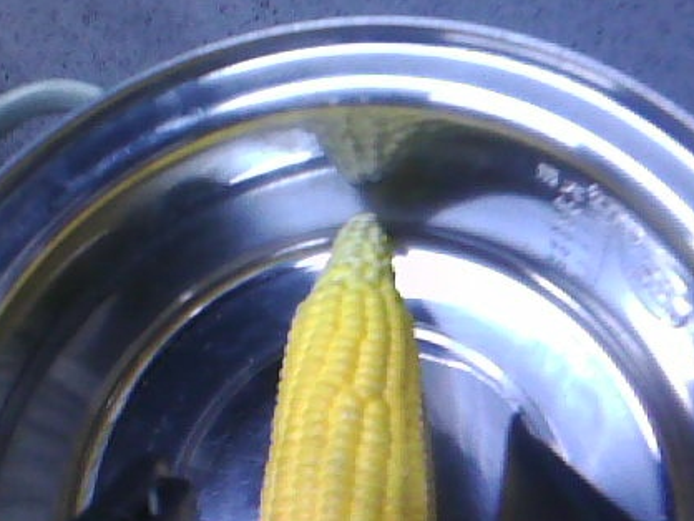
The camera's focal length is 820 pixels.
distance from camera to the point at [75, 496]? around 0.255 m
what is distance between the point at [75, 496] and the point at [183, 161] around 0.111 m
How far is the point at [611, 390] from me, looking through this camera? around 0.241 m
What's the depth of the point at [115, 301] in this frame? around 0.251 m
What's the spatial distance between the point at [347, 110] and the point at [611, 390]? around 0.112 m
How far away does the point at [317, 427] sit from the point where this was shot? around 0.221 m
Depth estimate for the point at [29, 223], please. around 0.222 m
